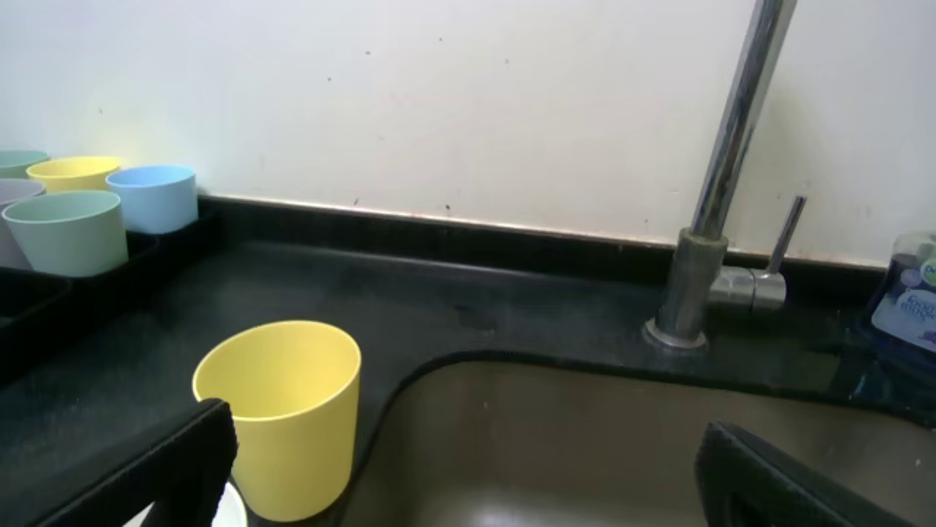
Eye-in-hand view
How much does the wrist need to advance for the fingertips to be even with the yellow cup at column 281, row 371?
roughly 11.8 cm

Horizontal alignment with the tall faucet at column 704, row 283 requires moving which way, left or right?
right

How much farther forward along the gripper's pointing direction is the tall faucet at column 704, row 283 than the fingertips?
roughly 24.6 cm

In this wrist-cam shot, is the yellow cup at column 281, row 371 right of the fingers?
no

